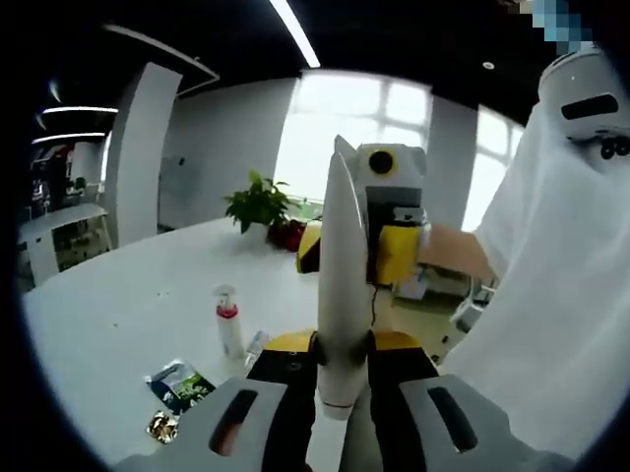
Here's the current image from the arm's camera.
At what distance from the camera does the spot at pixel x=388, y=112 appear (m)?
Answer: 1.99
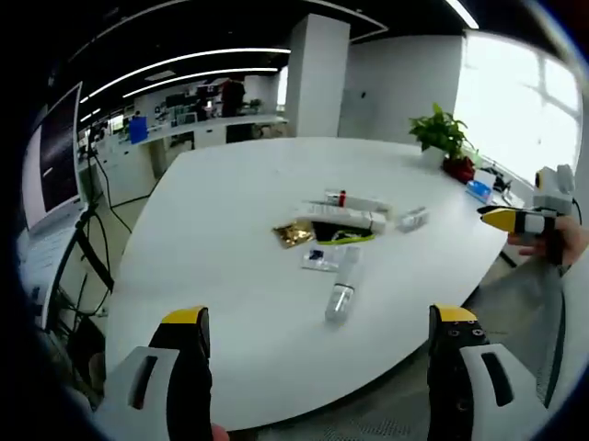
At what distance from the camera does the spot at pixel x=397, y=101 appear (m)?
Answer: 2.21
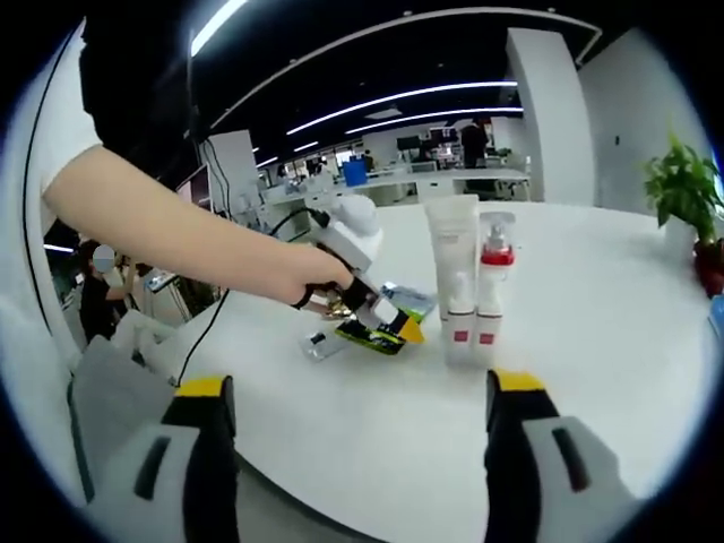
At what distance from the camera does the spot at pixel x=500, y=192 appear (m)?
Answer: 2.83
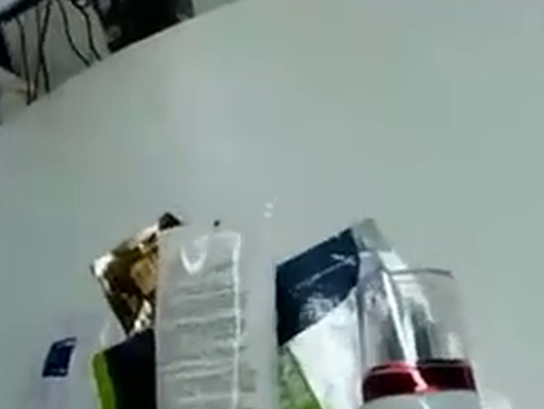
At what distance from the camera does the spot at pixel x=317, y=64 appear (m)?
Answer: 0.36
